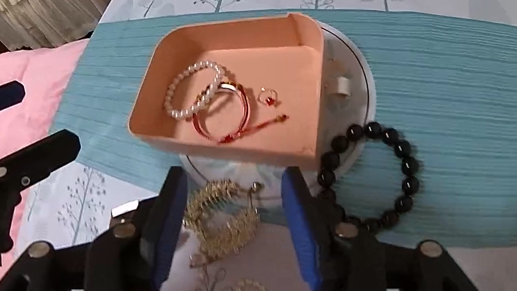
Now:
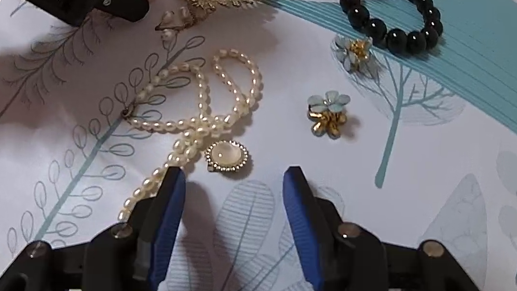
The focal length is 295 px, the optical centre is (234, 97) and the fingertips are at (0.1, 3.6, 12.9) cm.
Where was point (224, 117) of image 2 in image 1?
out of view
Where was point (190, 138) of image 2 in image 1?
out of view
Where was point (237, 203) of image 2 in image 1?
out of view
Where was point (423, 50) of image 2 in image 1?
[397, 224]
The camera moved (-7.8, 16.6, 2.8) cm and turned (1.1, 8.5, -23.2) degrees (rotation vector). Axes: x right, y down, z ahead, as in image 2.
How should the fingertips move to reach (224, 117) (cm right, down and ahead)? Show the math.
In image 1: out of view, so can't triangulate
Depth by eye ~ 14.2 cm
Right of the camera = (x - centre x) * depth / focal length = (224 - 234) * 14.2 / 295 = -0.5 cm
Down from the camera = (y - centre y) * depth / focal length = (117 - 97) * 14.2 / 295 = 1.0 cm
From the fingertips = (right, down, depth) - fingertips = (-0.5, 1.0, 14.2) - (0.1, 3.6, 12.9) = (-0.6, -2.6, 1.3) cm
Would the fingertips close on that exact spot? no
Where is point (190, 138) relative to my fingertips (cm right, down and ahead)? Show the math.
In image 1: out of view, so can't triangulate
Depth by eye ~ 13.7 cm
Right of the camera = (x - centre x) * depth / focal length = (190 - 234) * 13.7 / 295 = -2.0 cm
Down from the camera = (y - centre y) * depth / focal length = (138 - 97) * 13.7 / 295 = 1.9 cm
From the fingertips = (right, down, depth) - fingertips = (-2.0, 1.9, 13.7) - (0.1, 3.6, 12.9) = (-2.1, -1.7, 0.8) cm
Would the fingertips close on that exact spot? maybe
